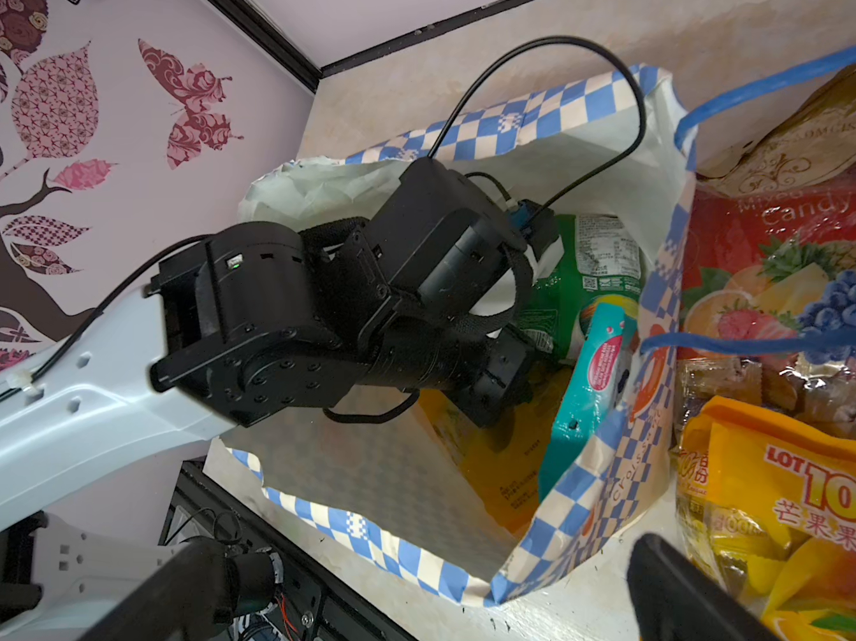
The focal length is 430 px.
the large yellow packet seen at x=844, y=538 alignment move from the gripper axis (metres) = right by 0.205, then down by 0.094
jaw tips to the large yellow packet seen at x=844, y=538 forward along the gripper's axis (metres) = 0.075
